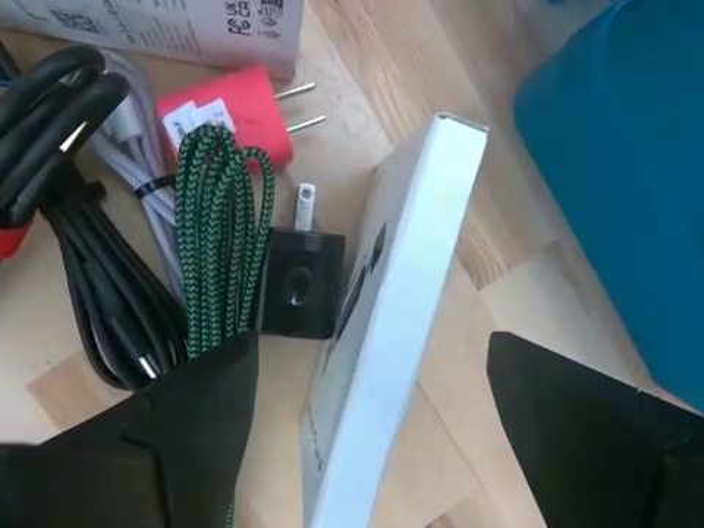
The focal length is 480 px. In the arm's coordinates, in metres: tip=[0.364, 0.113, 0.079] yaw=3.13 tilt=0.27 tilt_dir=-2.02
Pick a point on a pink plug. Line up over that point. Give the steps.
Pink plug: pixel (226, 121)
Spot straight below the gripper: (368, 338)
Gap right in the image ≈ -0.039 m
Gap up in the image ≈ 0.062 m
Image right, in the arm's axes = (cos(yaw), sin(yaw)) = (cos(3.13), sin(3.13)) = (-1.000, 0.012)
Image up, in the arm's axes = (-sin(yaw), cos(yaw)) = (-0.012, -1.000)
Move = gap right × image right + gap up × image up = -0.039 × (-1.000, 0.012) + 0.062 × (-0.012, -1.000) = (0.038, -0.062) m
Target = tip + move = (0.364, 0.113) + (0.038, -0.062) = (0.402, 0.051) m
Length of the move = √(0.038² + (-0.062)²) = 0.073 m
Lined up already (within 0.02 m)? 0.073 ≥ 0.02, so no
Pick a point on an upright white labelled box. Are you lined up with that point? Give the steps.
Upright white labelled box: pixel (393, 308)
Spot straight below the gripper: (368, 338)
Gap right in the image ≈ 0.006 m
Gap up in the image ≈ 0.007 m
Image right, in the arm's axes = (cos(yaw), sin(yaw)) = (cos(3.13), sin(3.13)) = (-1.000, 0.012)
Image up, in the arm's axes = (-sin(yaw), cos(yaw)) = (-0.012, -1.000)
Move = gap right × image right + gap up × image up = 0.006 × (-1.000, 0.012) + 0.007 × (-0.012, -1.000) = (-0.006, -0.007) m
Target = tip + move = (0.364, 0.113) + (-0.006, -0.007) = (0.358, 0.106) m
Length of the move = √((-0.006)² + (-0.007)²) = 0.009 m
Lined up (within 0.02 m)? 0.009 < 0.02, so yes
